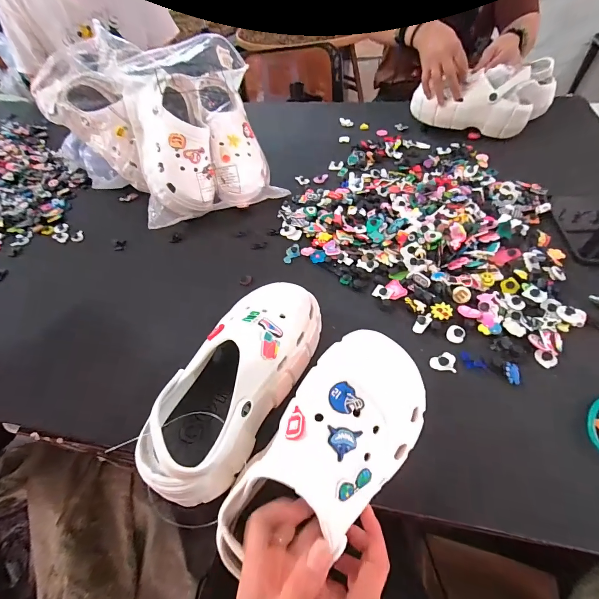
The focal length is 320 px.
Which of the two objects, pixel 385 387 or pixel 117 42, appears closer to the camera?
pixel 385 387

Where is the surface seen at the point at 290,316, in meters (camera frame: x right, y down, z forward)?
(-0.010, 0.019, 0.372)

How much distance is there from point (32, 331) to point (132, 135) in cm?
39.8

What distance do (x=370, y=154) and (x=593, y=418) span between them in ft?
1.977

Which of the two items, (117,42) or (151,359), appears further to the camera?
(151,359)

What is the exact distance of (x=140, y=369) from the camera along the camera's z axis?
0.796m

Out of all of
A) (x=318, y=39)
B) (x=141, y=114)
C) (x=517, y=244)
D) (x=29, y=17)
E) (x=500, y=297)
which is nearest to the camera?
(x=500, y=297)

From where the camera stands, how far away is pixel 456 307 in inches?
17.86

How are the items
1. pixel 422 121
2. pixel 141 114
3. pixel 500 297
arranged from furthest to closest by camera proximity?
pixel 422 121 > pixel 141 114 > pixel 500 297

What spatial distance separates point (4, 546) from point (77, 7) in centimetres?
142.5

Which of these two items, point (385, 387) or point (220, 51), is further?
point (220, 51)

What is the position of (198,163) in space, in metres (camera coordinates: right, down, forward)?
(-0.178, -0.240, 0.571)

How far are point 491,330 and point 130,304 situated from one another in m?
0.756

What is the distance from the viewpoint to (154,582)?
65.2cm

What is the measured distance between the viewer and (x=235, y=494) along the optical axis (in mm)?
269

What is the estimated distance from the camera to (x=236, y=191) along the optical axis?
59.3 cm

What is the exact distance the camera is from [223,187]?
0.590 metres

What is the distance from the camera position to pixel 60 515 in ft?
2.221

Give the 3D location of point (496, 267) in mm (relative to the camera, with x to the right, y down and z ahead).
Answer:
(296, -48, 487)

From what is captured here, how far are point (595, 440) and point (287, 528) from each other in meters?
0.324

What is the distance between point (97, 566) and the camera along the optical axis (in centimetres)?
61.7

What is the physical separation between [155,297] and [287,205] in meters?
0.449

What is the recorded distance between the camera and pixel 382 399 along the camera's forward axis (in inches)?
10.63
